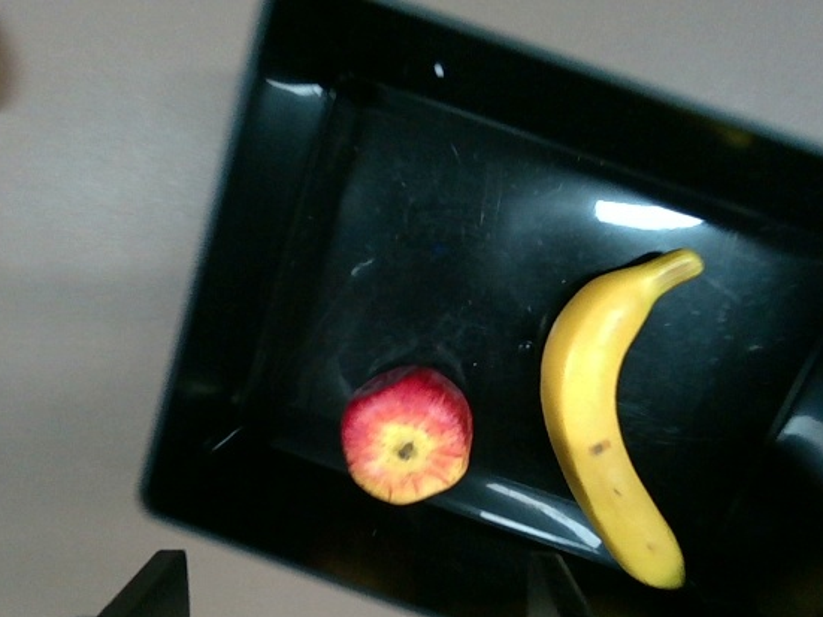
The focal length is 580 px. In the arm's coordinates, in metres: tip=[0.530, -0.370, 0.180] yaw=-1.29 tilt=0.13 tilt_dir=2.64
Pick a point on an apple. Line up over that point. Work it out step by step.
Apple: at (408, 435)
Going straight down, the gripper lands at: (397, 444)
Gap right in the picture ≈ 0.006 m
Gap up in the picture ≈ 0.004 m
Picture right, in the arm's axes = (cos(yaw), sin(yaw)) = (cos(-1.29), sin(-1.29)) = (0.277, -0.961)
Picture up, in the arm's axes = (-sin(yaw), cos(yaw)) = (0.961, 0.277)
Move = gap right * picture right + gap up * picture up = 0.006 * (0.277, -0.961) + 0.004 * (0.961, 0.277) = (0.006, -0.005) m
Target = tip + move = (0.530, -0.370) + (0.006, -0.005) = (0.536, -0.375) m
Length of the move = sqrt(0.006^2 + (-0.005)^2) = 0.008 m
Lined up to begin with (within 0.02 m)? 0.008 < 0.02, so yes
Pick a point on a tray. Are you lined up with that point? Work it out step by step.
Tray: at (405, 194)
Going straight down, the gripper lands at: (397, 444)
Gap right in the picture ≈ 0.002 m
Gap up in the picture ≈ 0.125 m
Picture right, in the arm's axes = (cos(yaw), sin(yaw)) = (cos(-1.29), sin(-1.29)) = (0.277, -0.961)
Picture up, in the arm's axes = (-sin(yaw), cos(yaw)) = (0.961, 0.277)
Move = gap right * picture right + gap up * picture up = 0.002 * (0.277, -0.961) + 0.125 * (0.961, 0.277) = (0.121, 0.033) m
Target = tip + move = (0.530, -0.370) + (0.121, 0.033) = (0.651, -0.337) m
Length of the move = sqrt(0.121^2 + 0.033^2) = 0.125 m
Lined up (within 0.02 m)? 0.125 >= 0.02, so no
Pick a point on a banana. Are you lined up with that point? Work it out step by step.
Banana: at (601, 426)
Going straight down, the gripper lands at: (397, 444)
Gap right in the picture ≈ 0.105 m
Gap up in the picture ≈ 0.002 m
Picture right, in the arm's axes = (cos(yaw), sin(yaw)) = (cos(-1.29), sin(-1.29)) = (0.277, -0.961)
Picture up, in the arm's axes = (-sin(yaw), cos(yaw)) = (0.961, 0.277)
Move = gap right * picture right + gap up * picture up = 0.105 * (0.277, -0.961) + 0.002 * (0.961, 0.277) = (0.031, -0.100) m
Target = tip + move = (0.530, -0.370) + (0.031, -0.100) = (0.561, -0.470) m
Length of the move = sqrt(0.031^2 + (-0.100)^2) = 0.105 m
Lined up (within 0.02 m)? 0.105 >= 0.02, so no
